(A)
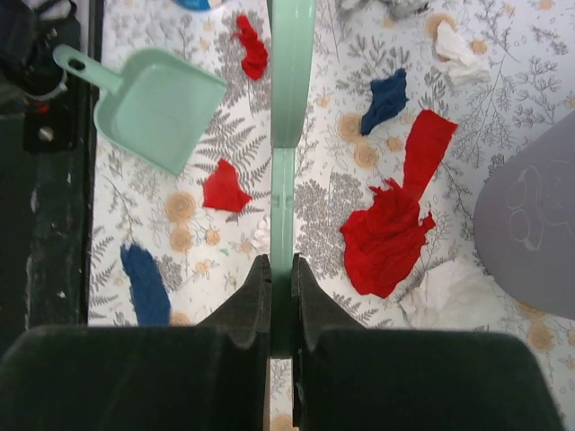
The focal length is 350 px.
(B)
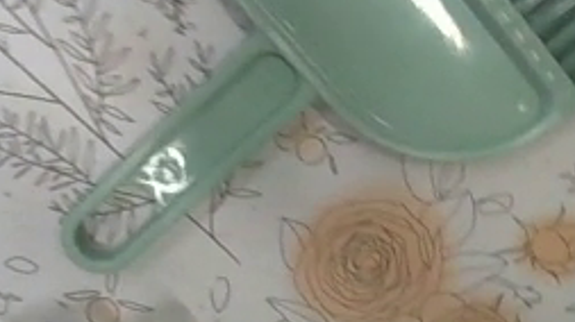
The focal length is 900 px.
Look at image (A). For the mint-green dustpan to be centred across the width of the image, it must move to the right.
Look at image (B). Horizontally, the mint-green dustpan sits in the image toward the right.
